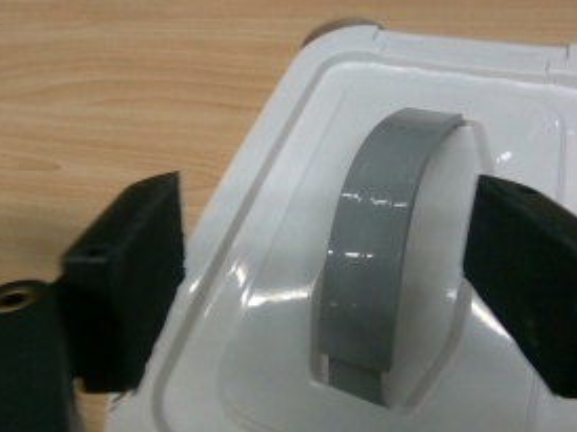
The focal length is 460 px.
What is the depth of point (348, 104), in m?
0.236
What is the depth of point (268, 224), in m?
0.203
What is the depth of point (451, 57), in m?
0.237
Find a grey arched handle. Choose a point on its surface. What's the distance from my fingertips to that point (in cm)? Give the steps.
Where the fingertips would meet: at (315, 211), depth ≈ 11.2 cm
Grey arched handle: at (373, 209), depth ≈ 14.7 cm
Forward = object depth − fingertip depth = 14.7 − 11.2 = 3.5 cm
Right of the fingertips ≈ 2.1 cm
Down from the fingertips ≈ 0.1 cm
Distance = √(forward² + right² + down²) = √(3.5² + 2.1² + 0.1²) = 4.1 cm
